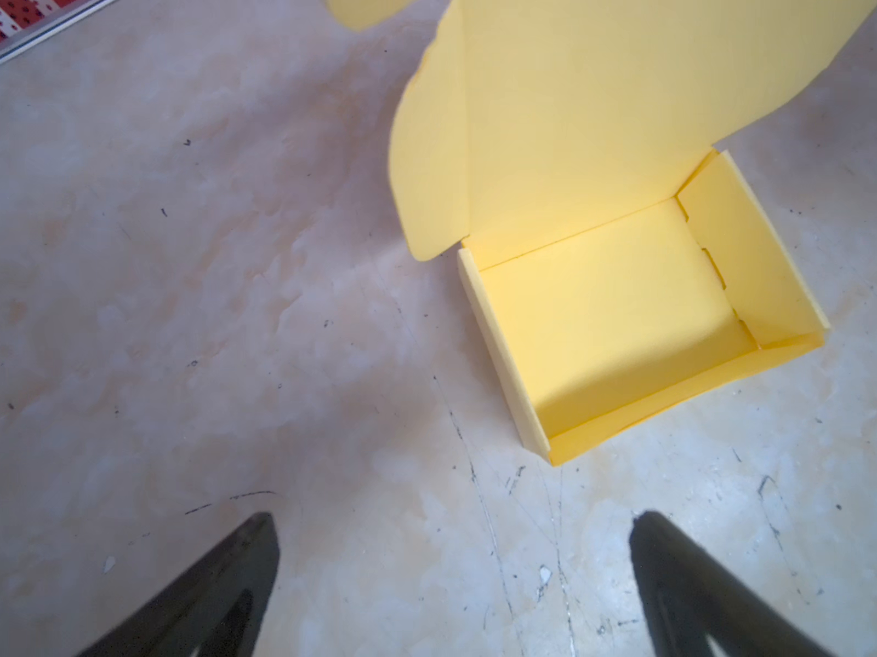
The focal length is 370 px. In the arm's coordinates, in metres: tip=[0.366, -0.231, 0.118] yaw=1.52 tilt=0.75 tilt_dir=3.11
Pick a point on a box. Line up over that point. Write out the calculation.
Box: at (616, 318)
Going straight down, the gripper lands at: (455, 487)
Error right in the picture ≈ 0.096 m
Error up in the picture ≈ 0.087 m
Picture right, in the arm's axes = (cos(yaw), sin(yaw)) = (cos(1.52), sin(1.52)) = (0.051, 0.999)
Picture up, in the arm's axes = (-sin(yaw), cos(yaw)) = (-0.999, 0.051)
Move = error right · picture right + error up · picture up = 0.096 · (0.051, 0.999) + 0.087 · (-0.999, 0.051) = (-0.082, 0.100) m
Goal = tip + move = (0.366, -0.231) + (-0.082, 0.100) = (0.284, -0.131) m
Distance to move = √((-0.082)² + 0.100²) = 0.129 m
Lined up already (within 0.02 m)? 0.129 ≥ 0.02, so no
